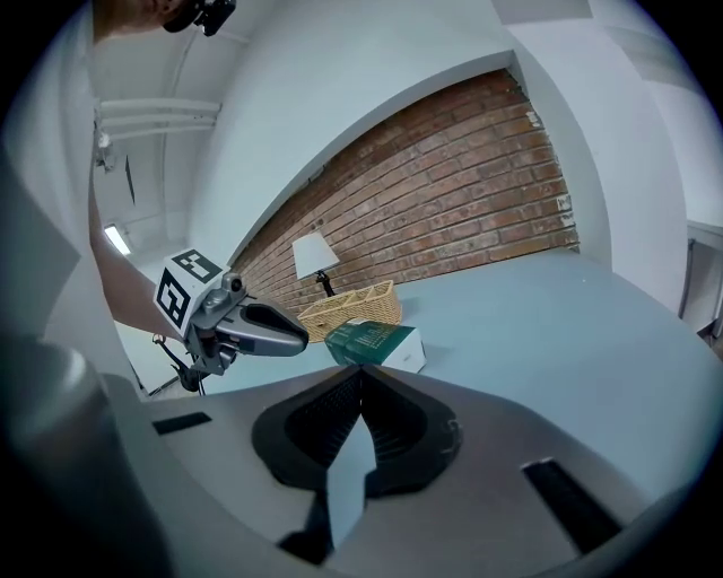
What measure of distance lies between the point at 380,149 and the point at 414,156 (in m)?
0.151

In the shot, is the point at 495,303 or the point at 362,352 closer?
the point at 362,352

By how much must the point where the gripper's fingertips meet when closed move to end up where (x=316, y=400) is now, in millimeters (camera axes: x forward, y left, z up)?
(-41, 13, 4)

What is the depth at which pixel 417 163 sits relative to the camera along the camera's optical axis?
55.3 cm

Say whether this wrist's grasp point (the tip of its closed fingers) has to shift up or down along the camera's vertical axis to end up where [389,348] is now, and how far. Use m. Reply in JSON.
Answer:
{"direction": "down", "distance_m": 0.025}

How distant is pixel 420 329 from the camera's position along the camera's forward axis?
36.5 cm

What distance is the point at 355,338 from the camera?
0.264 meters

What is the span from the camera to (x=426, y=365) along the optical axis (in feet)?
0.840

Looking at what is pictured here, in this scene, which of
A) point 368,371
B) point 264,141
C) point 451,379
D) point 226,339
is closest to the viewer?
point 368,371

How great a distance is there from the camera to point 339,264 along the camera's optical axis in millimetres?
931

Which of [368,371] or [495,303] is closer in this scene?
[368,371]

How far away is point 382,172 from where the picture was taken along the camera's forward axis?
635 millimetres

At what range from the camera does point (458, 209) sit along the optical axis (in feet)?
1.791

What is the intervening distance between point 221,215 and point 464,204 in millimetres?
1921

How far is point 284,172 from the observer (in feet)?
2.416

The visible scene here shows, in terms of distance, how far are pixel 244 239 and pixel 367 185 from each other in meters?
1.123

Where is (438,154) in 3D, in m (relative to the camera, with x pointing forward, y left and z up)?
(0.502, -0.280, 0.489)

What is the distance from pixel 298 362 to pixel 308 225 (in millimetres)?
785

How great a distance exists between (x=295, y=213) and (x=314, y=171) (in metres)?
0.322

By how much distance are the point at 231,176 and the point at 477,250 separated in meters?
1.724

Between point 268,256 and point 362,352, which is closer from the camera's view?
point 362,352

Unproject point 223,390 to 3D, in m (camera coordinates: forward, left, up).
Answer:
(0.398, 0.434, -0.320)

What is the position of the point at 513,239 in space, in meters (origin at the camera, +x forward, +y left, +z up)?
(0.476, -0.532, 0.168)

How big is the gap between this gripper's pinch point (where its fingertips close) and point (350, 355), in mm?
153

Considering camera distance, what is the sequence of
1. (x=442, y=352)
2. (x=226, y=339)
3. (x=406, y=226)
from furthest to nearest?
(x=406, y=226) → (x=442, y=352) → (x=226, y=339)

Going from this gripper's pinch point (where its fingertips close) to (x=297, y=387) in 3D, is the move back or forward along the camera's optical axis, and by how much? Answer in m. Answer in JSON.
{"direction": "back", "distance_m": 0.032}

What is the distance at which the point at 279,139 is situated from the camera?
0.678 metres
